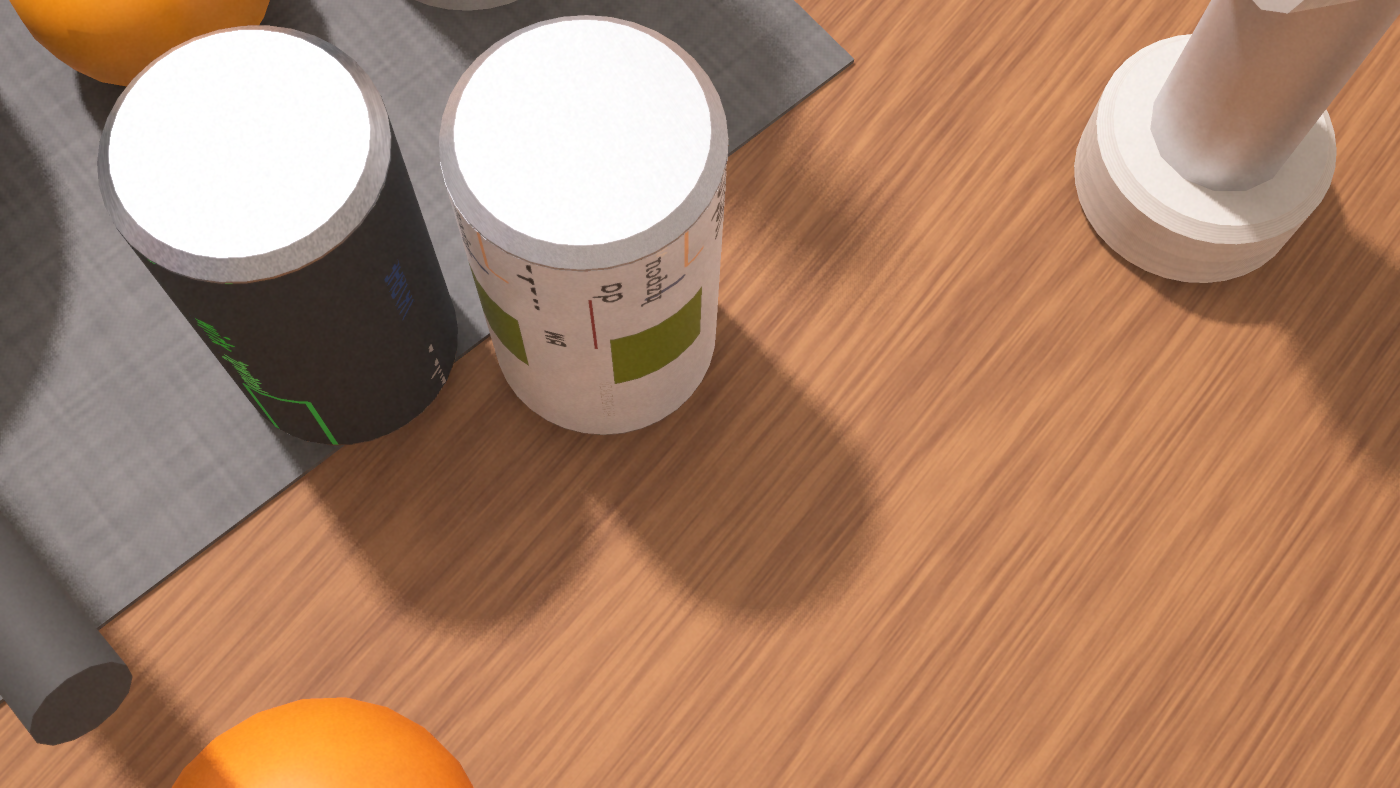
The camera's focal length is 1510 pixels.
Q: Check whether point 849,724 lies at a greater depth than the can located at 591,216.
A: Yes
Q: Check whether point 501,136 lies at a greater depth than point 908,107.
A: No
Q: Check whether point 371,174 lies at a greater depth than point 890,755.
A: No
Q: Check whether point 453,150 lies at a greater depth than point 1162,190.
A: No
